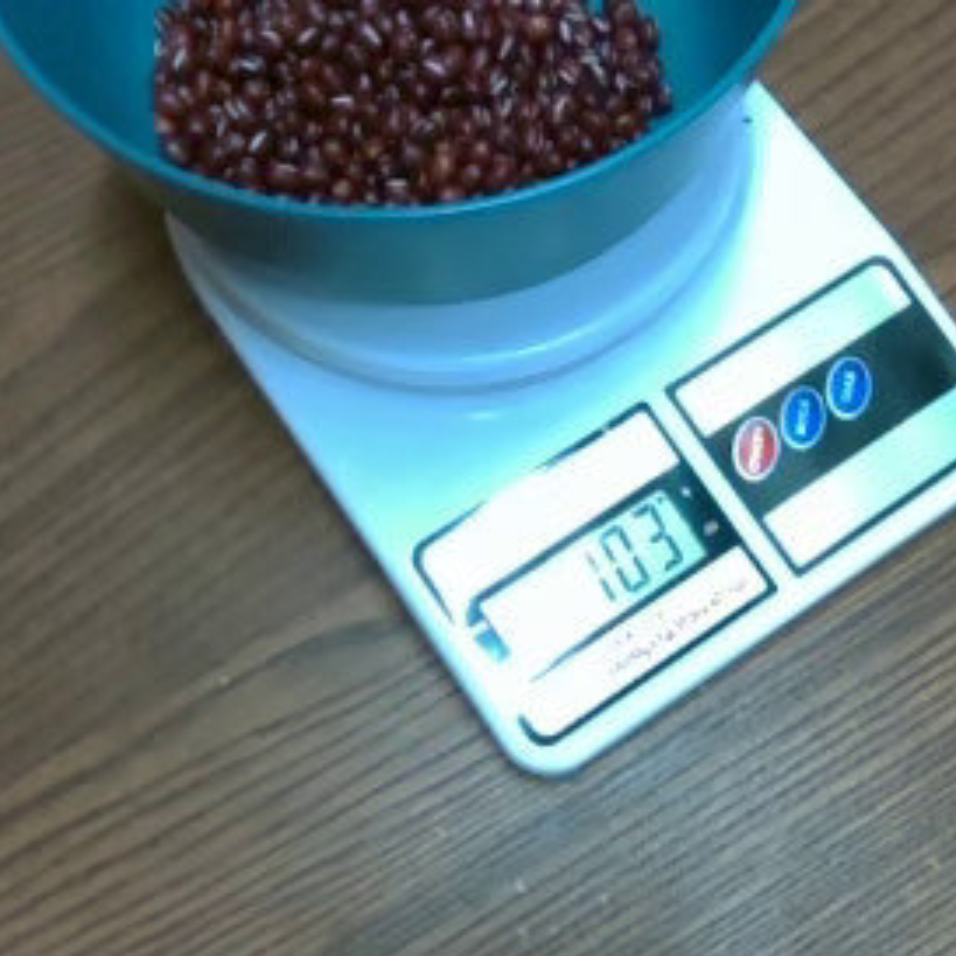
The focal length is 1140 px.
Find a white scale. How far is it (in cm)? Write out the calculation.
Location: (628, 449)
Edges: (350, 513), (840, 176)
Span in pixels = √((840 − 350)² + (513 − 176)²) = 595 px
Real span ≈ 15.1 cm
Distance = focal length × real span ÷ span in pixels = 1140 × 15.1 ÷ 595 = 28.9 cm
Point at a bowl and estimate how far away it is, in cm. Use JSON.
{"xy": [467, 250], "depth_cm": 21.5}
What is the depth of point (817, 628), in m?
0.283
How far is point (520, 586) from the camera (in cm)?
26.4
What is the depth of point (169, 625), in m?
0.280
